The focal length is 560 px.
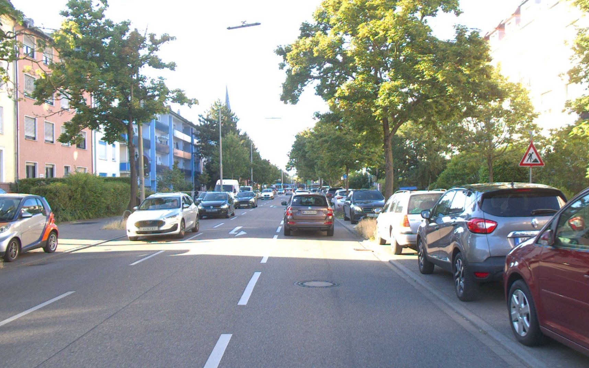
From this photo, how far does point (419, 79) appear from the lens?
698 inches

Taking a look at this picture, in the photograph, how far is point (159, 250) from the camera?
1524 cm

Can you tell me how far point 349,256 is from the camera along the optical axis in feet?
43.7

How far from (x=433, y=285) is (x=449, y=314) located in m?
2.10

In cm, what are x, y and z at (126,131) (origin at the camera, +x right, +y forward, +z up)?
(-789, 2643, 233)

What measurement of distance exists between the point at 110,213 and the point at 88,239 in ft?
45.0

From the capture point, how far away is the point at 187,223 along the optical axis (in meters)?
19.6

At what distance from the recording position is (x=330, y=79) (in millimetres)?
21746

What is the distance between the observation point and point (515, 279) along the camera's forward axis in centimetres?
581

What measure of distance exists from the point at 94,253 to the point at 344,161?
1855cm

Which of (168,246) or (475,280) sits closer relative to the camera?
(475,280)

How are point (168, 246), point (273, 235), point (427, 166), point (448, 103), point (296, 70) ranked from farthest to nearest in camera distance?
point (427, 166) > point (448, 103) > point (273, 235) > point (296, 70) > point (168, 246)

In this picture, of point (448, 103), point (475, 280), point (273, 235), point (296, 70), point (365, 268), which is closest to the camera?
point (475, 280)

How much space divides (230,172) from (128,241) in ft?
147

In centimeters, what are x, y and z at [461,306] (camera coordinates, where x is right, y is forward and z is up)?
(223, 732, -155)

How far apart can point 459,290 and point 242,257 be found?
237 inches

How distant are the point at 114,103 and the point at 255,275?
16.5 meters

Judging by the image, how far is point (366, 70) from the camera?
1740 cm

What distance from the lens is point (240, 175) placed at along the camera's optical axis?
74.1 metres

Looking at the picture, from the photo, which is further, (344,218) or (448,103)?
(344,218)

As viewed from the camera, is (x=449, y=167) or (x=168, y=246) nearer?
(x=168, y=246)

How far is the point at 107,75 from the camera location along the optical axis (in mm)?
23313

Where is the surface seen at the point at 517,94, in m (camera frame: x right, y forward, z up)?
(10.44, 25.69, 4.02)
